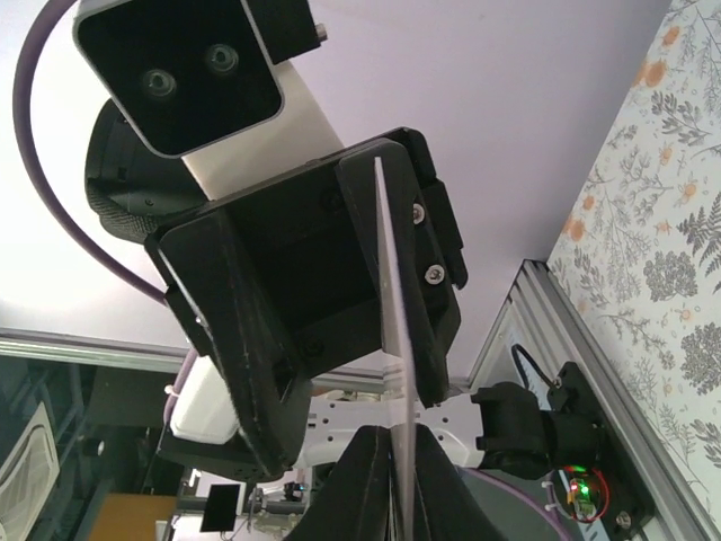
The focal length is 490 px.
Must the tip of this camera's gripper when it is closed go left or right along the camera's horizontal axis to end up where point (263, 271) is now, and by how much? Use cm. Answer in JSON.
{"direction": "left", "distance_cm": 3.9}

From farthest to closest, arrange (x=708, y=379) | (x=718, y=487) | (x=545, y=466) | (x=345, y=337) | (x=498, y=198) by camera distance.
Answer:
(x=498, y=198) > (x=545, y=466) > (x=708, y=379) > (x=718, y=487) > (x=345, y=337)

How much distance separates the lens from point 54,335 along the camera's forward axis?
2.689ft

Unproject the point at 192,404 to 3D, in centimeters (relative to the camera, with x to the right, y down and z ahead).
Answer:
(-13.7, 10.9, 40.1)

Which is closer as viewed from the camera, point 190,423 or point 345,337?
point 345,337

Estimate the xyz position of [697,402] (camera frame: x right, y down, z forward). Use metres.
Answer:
(0.298, 0.117, 0.404)

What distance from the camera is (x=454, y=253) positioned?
18.2 centimetres

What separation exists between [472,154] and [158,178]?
0.51m

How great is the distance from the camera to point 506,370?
0.77 meters

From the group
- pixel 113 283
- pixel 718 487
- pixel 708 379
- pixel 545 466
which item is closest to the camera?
pixel 718 487

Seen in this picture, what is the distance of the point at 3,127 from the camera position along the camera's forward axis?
24.42 inches

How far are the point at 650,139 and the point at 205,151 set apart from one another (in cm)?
52.7

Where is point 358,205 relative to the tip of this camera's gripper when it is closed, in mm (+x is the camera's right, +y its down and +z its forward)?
(-8, -53, 42)

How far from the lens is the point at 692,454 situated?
1.318 ft

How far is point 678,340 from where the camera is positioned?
1.432 feet

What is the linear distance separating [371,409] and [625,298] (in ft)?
1.00

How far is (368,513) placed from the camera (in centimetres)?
6.3

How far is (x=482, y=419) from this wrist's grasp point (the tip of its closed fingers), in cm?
42.4

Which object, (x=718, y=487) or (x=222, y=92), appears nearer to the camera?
(x=222, y=92)

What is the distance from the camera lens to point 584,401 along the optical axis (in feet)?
1.79

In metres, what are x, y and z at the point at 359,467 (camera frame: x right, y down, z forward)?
(0.000, 0.029, 0.072)

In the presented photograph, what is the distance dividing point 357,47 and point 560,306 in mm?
422

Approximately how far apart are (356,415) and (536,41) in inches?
18.92

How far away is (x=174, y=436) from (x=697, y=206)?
1.721ft

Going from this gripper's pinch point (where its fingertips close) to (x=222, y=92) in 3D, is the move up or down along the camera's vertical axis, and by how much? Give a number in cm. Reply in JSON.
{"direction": "up", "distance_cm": 8.4}

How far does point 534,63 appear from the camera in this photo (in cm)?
58.5

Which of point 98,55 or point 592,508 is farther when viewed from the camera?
point 592,508
